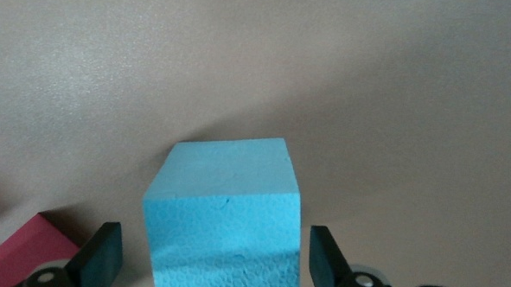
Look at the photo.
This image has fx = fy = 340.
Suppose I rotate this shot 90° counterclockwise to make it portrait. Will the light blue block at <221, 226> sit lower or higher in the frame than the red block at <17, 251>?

Higher

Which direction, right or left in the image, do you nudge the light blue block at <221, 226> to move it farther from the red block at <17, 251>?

Right

